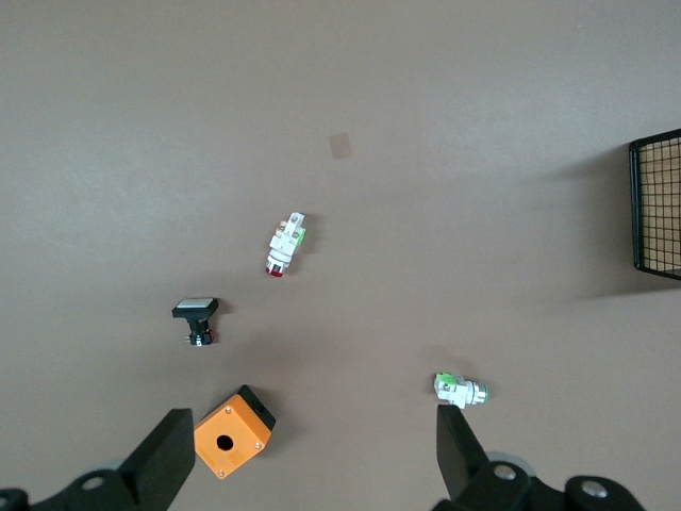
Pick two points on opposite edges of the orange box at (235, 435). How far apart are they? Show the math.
Actual size ≈ 7.5 cm
Opposite edges: (214, 409), (253, 456)
Size in pixels = √((253 − 214)² + (456 − 409)²) = 61 px
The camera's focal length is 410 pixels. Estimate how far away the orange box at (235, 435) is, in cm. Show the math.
Distance from the camera = focal length × actual size / size in pixels = 410 × 7.5 / 61 = 50.4 cm
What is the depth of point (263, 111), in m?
0.51
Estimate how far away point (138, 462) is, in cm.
11.5
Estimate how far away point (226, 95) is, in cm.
51.4
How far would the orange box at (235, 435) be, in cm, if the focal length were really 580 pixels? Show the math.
Distance from the camera = focal length × actual size / size in pixels = 580 × 7.5 / 61 = 71.3 cm
